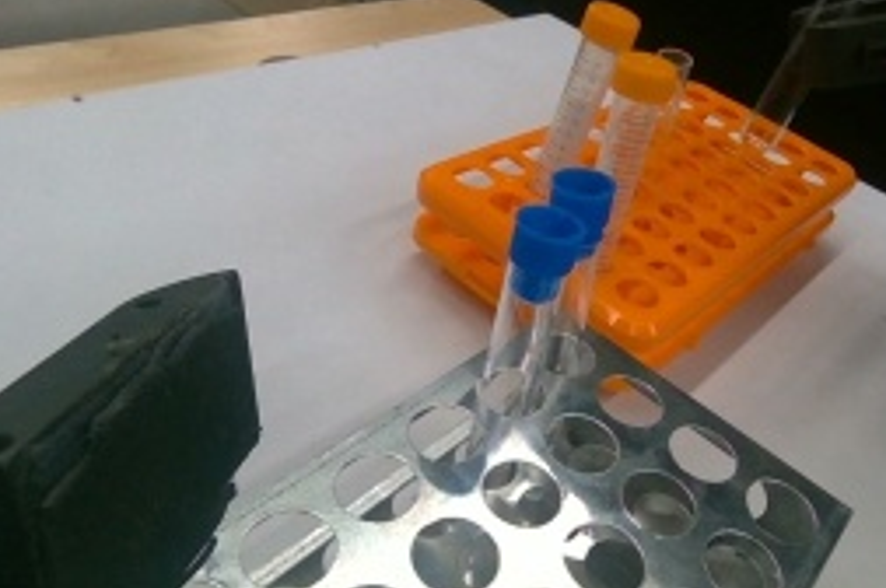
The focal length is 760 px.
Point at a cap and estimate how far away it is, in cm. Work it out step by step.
Location: (548, 236)
Endpoints: (534, 302), (553, 206)
Apparent size = √((553 − 534)² + (302 − 206)²) = 98 px
Real size ≈ 2.3 cm
Depth = focal length × real size ÷ apparent size = 760 × 2.3 ÷ 98 = 17.8 cm
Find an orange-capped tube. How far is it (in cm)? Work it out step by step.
Location: (611, 26)
Endpoints: (535, 182), (619, 4)
Apparent size = √((619 − 535)² + (182 − 4)²) = 197 px
Real size ≈ 7.9 cm
Depth = focal length × real size ÷ apparent size = 760 × 7.9 ÷ 197 = 30.5 cm
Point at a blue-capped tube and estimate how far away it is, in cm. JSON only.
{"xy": [513, 386], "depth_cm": 19.9}
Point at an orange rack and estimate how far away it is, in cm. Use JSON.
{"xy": [733, 204], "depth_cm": 36.6}
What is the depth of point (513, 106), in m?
0.501
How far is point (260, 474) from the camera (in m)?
0.243
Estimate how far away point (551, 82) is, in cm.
54.6
